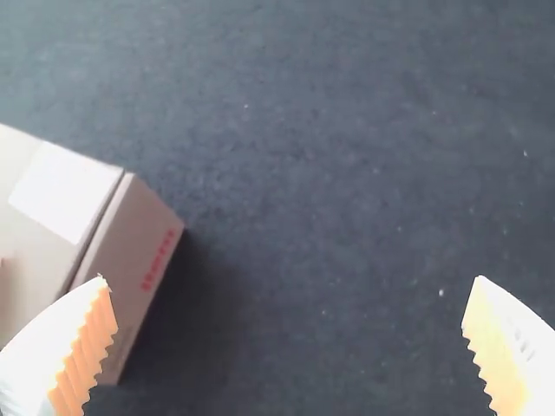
What's the depth of the box at x=86, y=234 in this frame (centimeters)? Leave out the unit.
23.4
When you look at this photo, can you tell me which of the two, the surface at x=139, y=293 or the surface at x=106, y=55, is positioned farther away from the camera that took it?
surface at x=106, y=55
How far is the surface at x=170, y=198 to the box at x=86, y=234 (centimeters)? Leave out the unit.
11.2
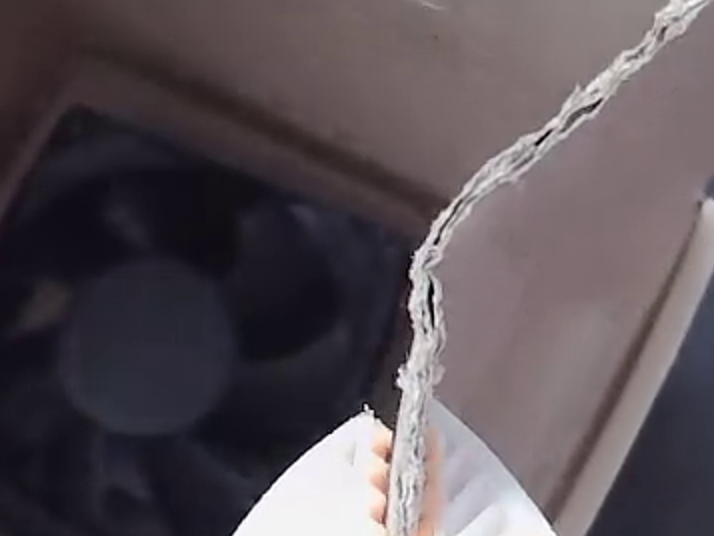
What's the depth of the surface at x=685, y=465 in this frame (centimeters)? Leave out the unit.
26.8
How far is the surface at x=43, y=143 to the surface at x=255, y=177 (centimeters)? Leave out the unit.
6.1
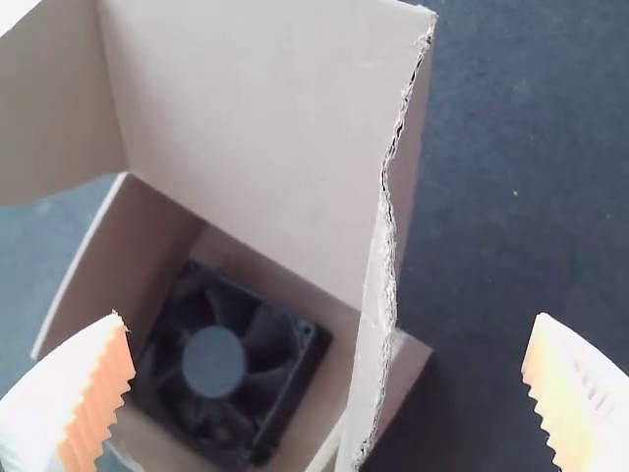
What's the depth of the cooling fan at x=221, y=369 in this frame (centimeters)? Leave out the unit.
29.4
How far is the surface at x=571, y=83 to the surface at x=489, y=359 (centimeters)? Leave out the unit.
18.6
